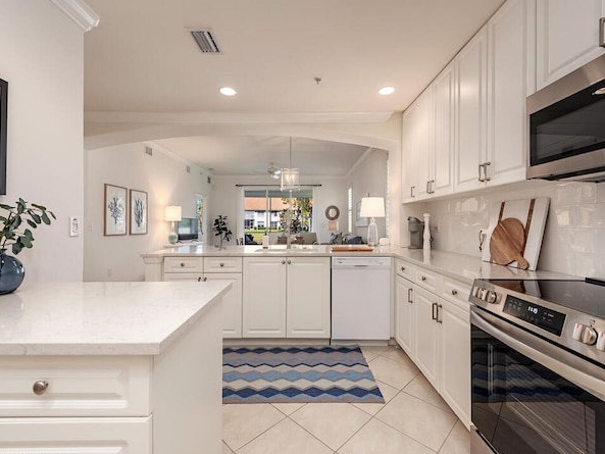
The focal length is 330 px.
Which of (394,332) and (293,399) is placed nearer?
(293,399)

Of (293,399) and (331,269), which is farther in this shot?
(331,269)

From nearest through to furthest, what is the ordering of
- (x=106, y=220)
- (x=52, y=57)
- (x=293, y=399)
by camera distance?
(x=52, y=57) → (x=293, y=399) → (x=106, y=220)

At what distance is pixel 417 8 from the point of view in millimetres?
1863

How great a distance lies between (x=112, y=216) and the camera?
490 cm

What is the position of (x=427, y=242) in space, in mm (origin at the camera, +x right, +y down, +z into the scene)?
(1185, 146, 3065)

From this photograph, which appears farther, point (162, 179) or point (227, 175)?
point (227, 175)

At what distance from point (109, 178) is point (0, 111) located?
152 inches

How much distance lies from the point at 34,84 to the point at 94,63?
118 cm

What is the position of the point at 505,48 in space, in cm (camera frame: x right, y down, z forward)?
(108, -95, 174)

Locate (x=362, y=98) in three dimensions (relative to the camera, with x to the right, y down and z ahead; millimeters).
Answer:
(571, -1215, 3104)

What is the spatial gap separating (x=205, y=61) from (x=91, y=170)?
115 inches

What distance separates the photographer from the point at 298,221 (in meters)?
10.1

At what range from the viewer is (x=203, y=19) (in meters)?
1.98

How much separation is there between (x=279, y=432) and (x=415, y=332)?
4.18 ft

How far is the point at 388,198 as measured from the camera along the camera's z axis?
3.95 m

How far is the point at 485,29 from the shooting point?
1.95m

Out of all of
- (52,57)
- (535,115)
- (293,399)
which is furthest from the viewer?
(293,399)

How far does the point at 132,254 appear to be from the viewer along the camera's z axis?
544 cm

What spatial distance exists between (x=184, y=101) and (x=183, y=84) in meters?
0.41

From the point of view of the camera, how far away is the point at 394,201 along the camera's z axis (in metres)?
3.68

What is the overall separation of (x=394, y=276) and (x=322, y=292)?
27.9 inches

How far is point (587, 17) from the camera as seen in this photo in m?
1.24
